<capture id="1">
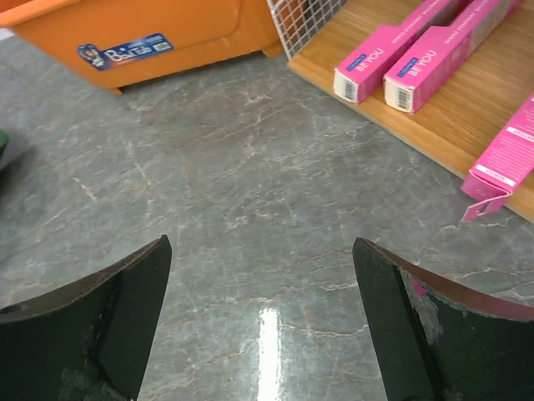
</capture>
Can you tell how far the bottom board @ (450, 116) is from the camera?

29.6 centimeters.

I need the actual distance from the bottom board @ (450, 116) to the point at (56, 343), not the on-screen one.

33.1 centimeters.

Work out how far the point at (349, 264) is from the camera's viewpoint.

30.0 centimeters.

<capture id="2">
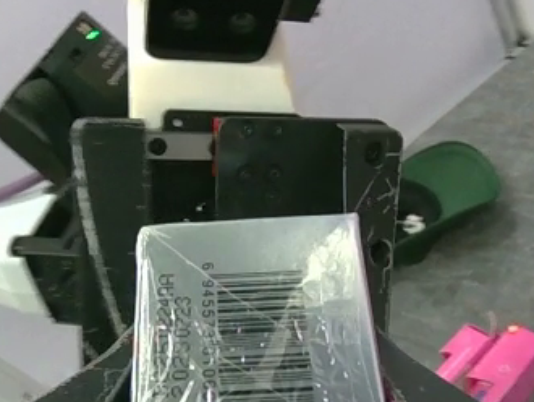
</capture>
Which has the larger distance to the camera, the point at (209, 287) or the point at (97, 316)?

The point at (97, 316).

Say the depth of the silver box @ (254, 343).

9.7 centimeters.

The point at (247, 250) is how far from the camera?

10.4 centimeters.

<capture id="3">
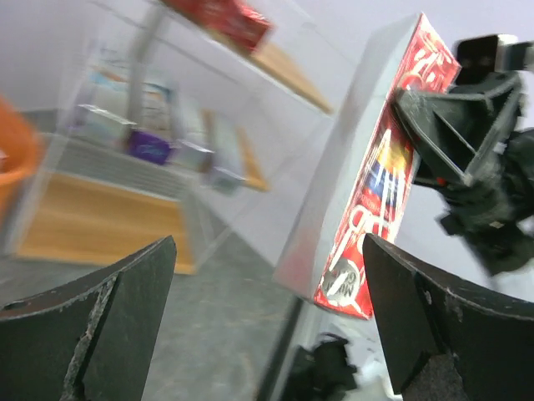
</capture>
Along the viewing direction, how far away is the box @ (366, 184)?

19.9 centimeters.

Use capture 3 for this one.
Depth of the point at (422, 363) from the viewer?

9.1 centimeters.

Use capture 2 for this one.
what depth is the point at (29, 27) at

69.2 centimeters.

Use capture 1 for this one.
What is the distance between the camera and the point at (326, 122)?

35.6 centimeters.

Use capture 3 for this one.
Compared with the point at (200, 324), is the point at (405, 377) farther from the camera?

Nope.

